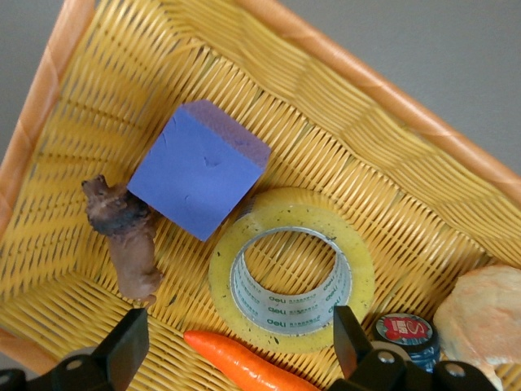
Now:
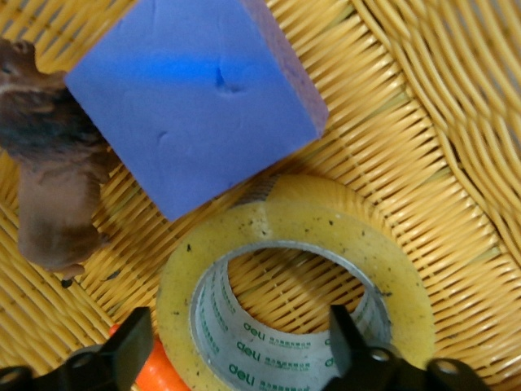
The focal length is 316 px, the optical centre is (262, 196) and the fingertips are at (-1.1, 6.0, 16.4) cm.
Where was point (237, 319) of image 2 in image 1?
[263, 296]
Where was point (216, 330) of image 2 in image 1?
[252, 303]
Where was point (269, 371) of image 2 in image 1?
[293, 317]
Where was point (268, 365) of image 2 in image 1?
[292, 314]
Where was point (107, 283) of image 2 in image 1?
[170, 307]
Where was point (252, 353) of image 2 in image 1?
[280, 311]
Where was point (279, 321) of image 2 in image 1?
[292, 288]
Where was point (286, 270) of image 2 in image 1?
[283, 253]
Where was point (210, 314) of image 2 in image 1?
[244, 293]
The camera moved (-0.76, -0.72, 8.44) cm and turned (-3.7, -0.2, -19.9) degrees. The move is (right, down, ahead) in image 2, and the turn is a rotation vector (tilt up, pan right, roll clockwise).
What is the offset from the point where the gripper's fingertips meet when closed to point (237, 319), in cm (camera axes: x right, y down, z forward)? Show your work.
Same point in image 1: (263, 296)
Lens distortion: small
Corrected for the turn = (263, 296) rotated by (3.7, 0.2, 19.9) degrees = (234, 269)
Parallax in y = 269 - 319 = -50 px
Pixels from centre = 269 - 196 = 73 px
Depth = (focal length · move down - pixels from centre · move ahead) / parallax = (316 · (-0.72) - 73 · 8.44) / (-50) = (-227.52 - 616.12) / (-50) = -843.64 / (-50) = 16.9 cm
Right of the camera = (x - centre x) · depth / focal length = (237 - 262) · 16.9 / 316 = -1.3 cm
Down from the camera = (y - centre y) · depth / focal length = (319 - 196) · 16.9 / 316 = 6.6 cm
From the fingertips = (right, down, depth) - fingertips = (-1.3, 6.6, 16.9) - (-1.1, 6.0, 16.4) = (-0.2, 0.6, 0.5) cm
Is that point where the fingertips would close? yes
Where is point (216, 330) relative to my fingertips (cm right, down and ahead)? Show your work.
Same point in image 1: (252, 303)
Lens distortion: small
Corrected for the turn = (252, 303) rotated by (3.7, 0.2, 19.9) degrees = (222, 272)
Parallax in y = 272 - 330 = -58 px
Pixels from centre = 272 - 196 = 76 px
Depth = (focal length · move down - pixels from centre · move ahead) / parallax = (316 · (-0.72) - 76 · 8.44) / (-58) = (-227.52 - 641.44) / (-58) = -868.96 / (-58) = 15.0 cm
Right of the camera = (x - centre x) · depth / focal length = (216 - 262) · 15.0 / 316 = -2.2 cm
Down from the camera = (y - centre y) · depth / focal length = (330 - 196) · 15.0 / 316 = 6.4 cm
From the fingertips = (right, down, depth) - fingertips = (-2.2, 6.4, 15.0) - (-1.1, 6.0, 16.4) = (-1.1, 0.4, -1.4) cm
Is that point where the fingertips would close? yes
